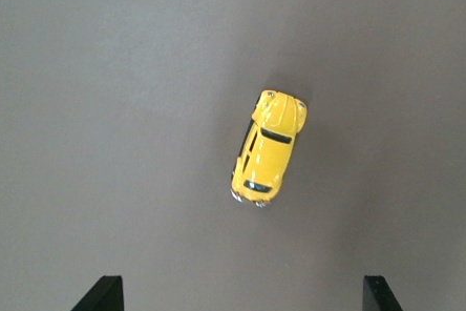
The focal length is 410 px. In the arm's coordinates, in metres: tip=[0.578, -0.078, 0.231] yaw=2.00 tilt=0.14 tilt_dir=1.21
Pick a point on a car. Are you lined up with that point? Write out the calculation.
Car: pixel (267, 148)
Going straight down, the gripper lands at: (234, 147)
Error right in the image ~ 0.029 m
Error up in the image ~ 0.005 m
Image right, in the arm's axes = (cos(yaw), sin(yaw)) = (cos(2.00), sin(2.00)) = (-0.416, 0.909)
Image up, in the arm's axes = (-sin(yaw), cos(yaw)) = (-0.909, -0.416)
Move = error right * image right + error up * image up = 0.029 * (-0.416, 0.909) + 0.005 * (-0.909, -0.416) = (-0.017, 0.024) m
Target = tip + move = (0.578, -0.078) + (-0.017, 0.024) = (0.561, -0.054) m
Distance to move = sqrt((-0.017)**2 + 0.024**2) = 0.029 m
Lined up (within 0.02 m)? 0.029 >= 0.02, so no
